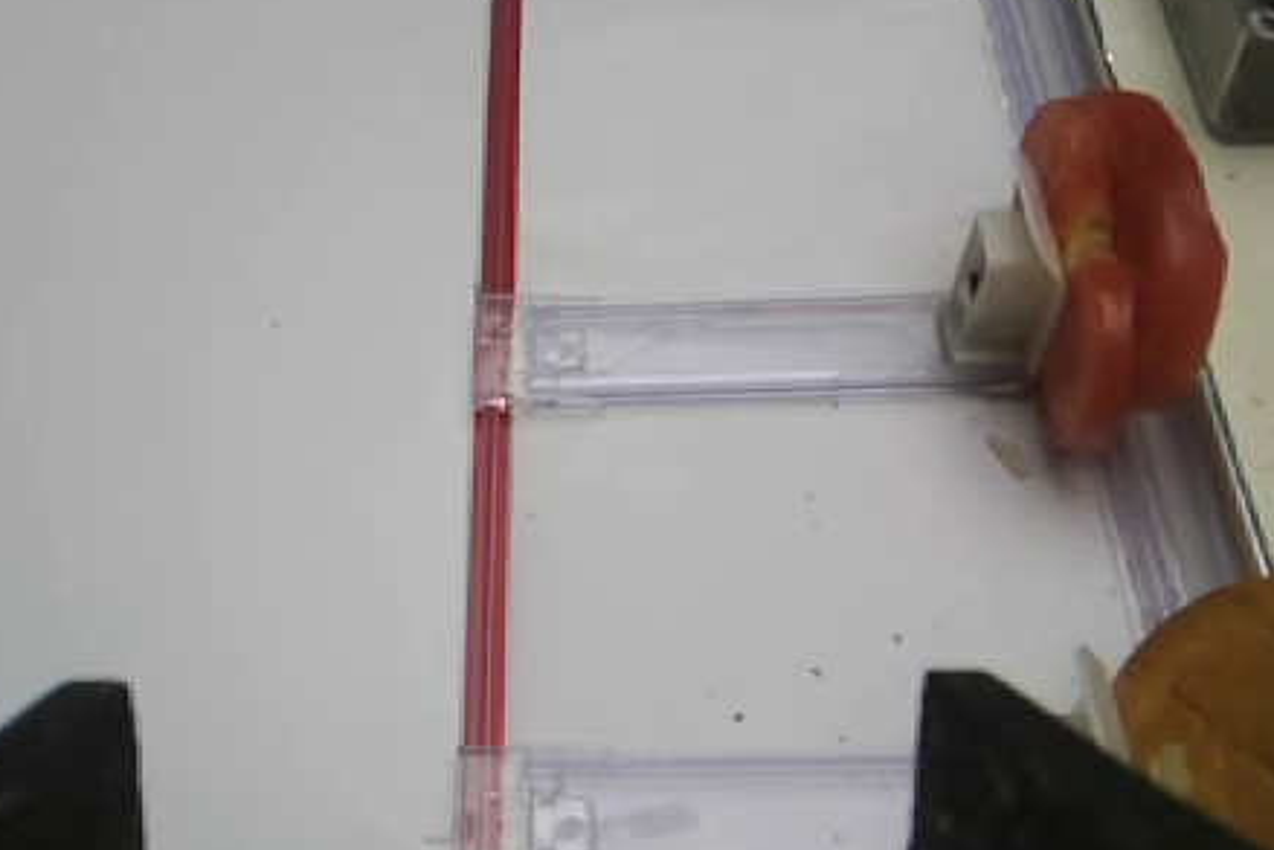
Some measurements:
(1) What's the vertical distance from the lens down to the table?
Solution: 328 mm
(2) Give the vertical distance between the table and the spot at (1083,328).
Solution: 53 mm
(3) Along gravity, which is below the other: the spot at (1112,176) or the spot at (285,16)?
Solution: the spot at (285,16)
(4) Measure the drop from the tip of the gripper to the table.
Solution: 212 mm
